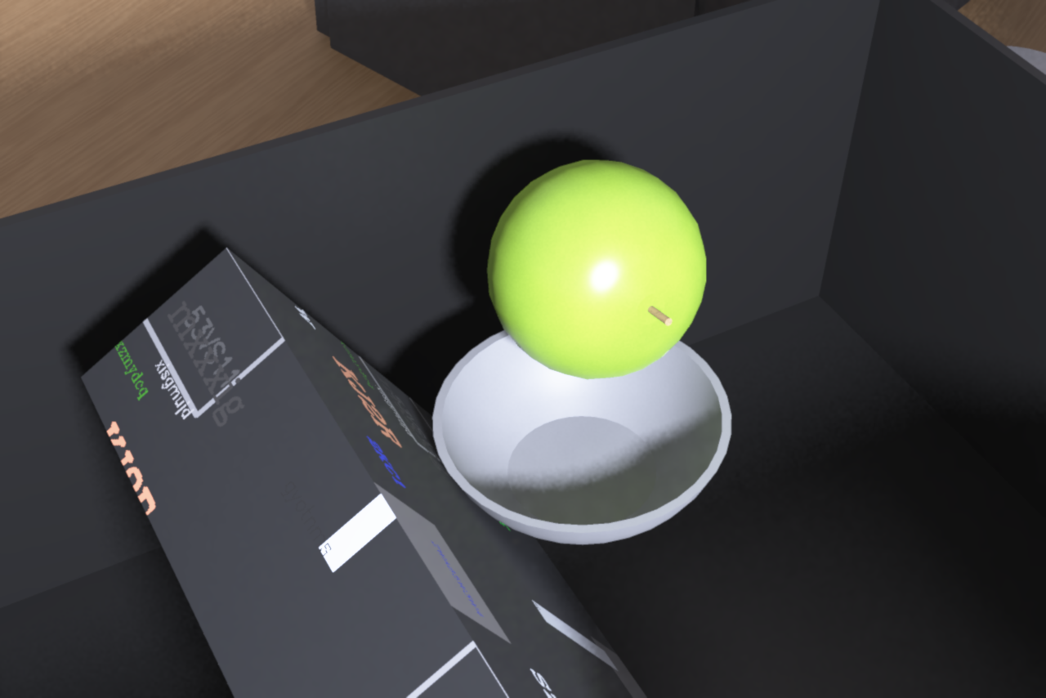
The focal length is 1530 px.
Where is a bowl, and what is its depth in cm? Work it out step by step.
Location: (580, 441)
Edges: (433, 430), (726, 448)
Size in the image = √((726 − 433)² + (448 − 430)²) = 294 px
Physical size ≈ 9.6 cm
Distance from the camera = focal length × physical size / size in the image = 1530 × 9.6 / 294 = 50.0 cm
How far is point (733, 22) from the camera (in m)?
0.560
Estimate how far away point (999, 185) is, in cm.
56.5
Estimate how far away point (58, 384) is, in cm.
51.1
